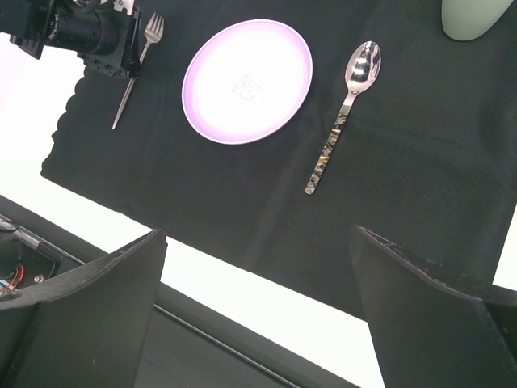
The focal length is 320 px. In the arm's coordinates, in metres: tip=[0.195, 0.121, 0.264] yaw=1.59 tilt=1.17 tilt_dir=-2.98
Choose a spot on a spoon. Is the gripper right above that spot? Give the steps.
Spoon: pixel (363, 66)
Where the gripper would land: (322, 265)
Error right in the picture ≈ 0.069 m
Error up in the picture ≈ 0.249 m
Picture right, in the arm's axes = (cos(yaw), sin(yaw)) = (cos(1.59), sin(1.59)) = (-0.019, 1.000)
Picture up, in the arm's axes = (-sin(yaw), cos(yaw)) = (-1.000, -0.019)
Move = error right × picture right + error up × picture up = 0.069 × (-0.019, 1.000) + 0.249 × (-1.000, -0.019) = (-0.250, 0.064) m
Goal = tip + move = (0.195, 0.121) + (-0.250, 0.064) = (-0.055, 0.185) m
Distance to move = √((-0.250)² + 0.064²) = 0.258 m
Lined up (within 0.02 m)? 0.258 ≥ 0.02, so no
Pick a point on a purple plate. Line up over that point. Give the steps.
Purple plate: pixel (246, 82)
Where the gripper would land: (322, 265)
Error right in the picture ≈ -0.098 m
Error up in the picture ≈ 0.270 m
Picture right, in the arm's axes = (cos(yaw), sin(yaw)) = (cos(1.59), sin(1.59)) = (-0.019, 1.000)
Picture up, in the arm's axes = (-sin(yaw), cos(yaw)) = (-1.000, -0.019)
Move = error right × picture right + error up × picture up = -0.098 × (-0.019, 1.000) + 0.270 × (-1.000, -0.019) = (-0.268, -0.103) m
Goal = tip + move = (0.195, 0.121) + (-0.268, -0.103) = (-0.073, 0.018) m
Distance to move = √((-0.268)² + (-0.103)²) = 0.287 m
Already lined up (within 0.02 m)? 0.287 ≥ 0.02, so no
